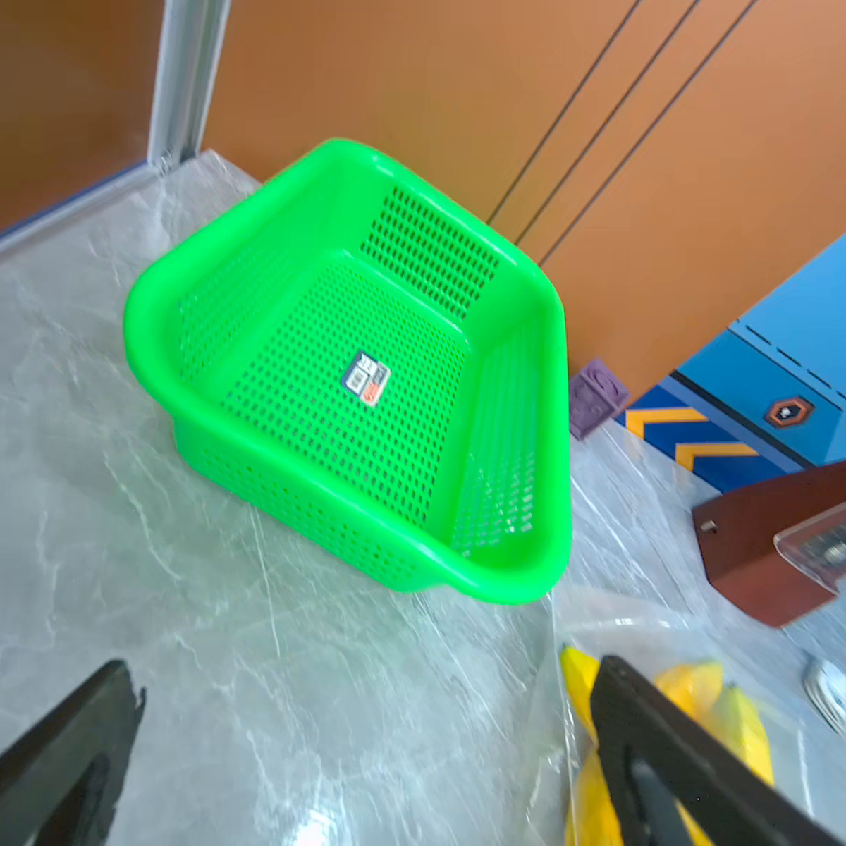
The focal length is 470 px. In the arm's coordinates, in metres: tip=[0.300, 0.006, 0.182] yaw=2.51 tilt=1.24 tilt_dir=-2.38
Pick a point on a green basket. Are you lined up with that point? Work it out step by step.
Green basket: at (346, 333)
Going straight down, the gripper lands at: (192, 786)
Offset right in the picture ≈ 0.060 m
Offset up in the picture ≈ 0.314 m
Picture right, in the arm's axes = (cos(yaw), sin(yaw)) = (cos(2.51), sin(2.51)) = (-0.807, 0.590)
Picture up, in the arm's axes = (-sin(yaw), cos(yaw)) = (-0.590, -0.807)
Move = offset right * picture right + offset up * picture up = 0.060 * (-0.807, 0.590) + 0.314 * (-0.590, -0.807) = (-0.234, -0.218) m
Goal = tip + move = (0.300, 0.006) + (-0.234, -0.218) = (0.066, -0.212) m
Length of the move = sqrt((-0.234)^2 + (-0.218)^2) = 0.320 m
Lined up (within 0.02 m)? 0.320 >= 0.02, so no
